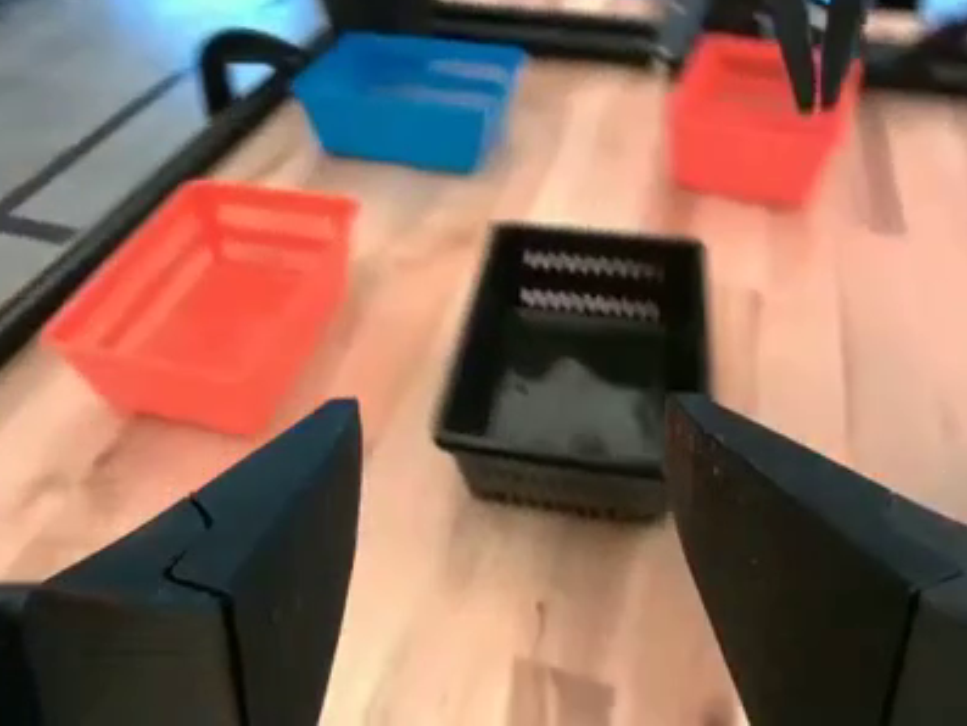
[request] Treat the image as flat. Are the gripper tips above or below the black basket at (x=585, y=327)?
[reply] In the image, the gripper tips are below the black basket at (x=585, y=327).
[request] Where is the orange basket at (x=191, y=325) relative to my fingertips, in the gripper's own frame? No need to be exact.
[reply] You'd move 16 centimeters to the left, 12 centimeters down and 33 centimeters forward.
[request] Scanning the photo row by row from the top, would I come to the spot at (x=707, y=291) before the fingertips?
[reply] Yes.
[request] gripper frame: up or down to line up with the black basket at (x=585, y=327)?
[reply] In the gripper's frame, pointing straight at the black basket at (x=585, y=327) requires the gripper to move down.
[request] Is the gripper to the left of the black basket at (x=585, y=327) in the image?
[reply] yes
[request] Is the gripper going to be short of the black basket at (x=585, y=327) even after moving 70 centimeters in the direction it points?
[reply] no
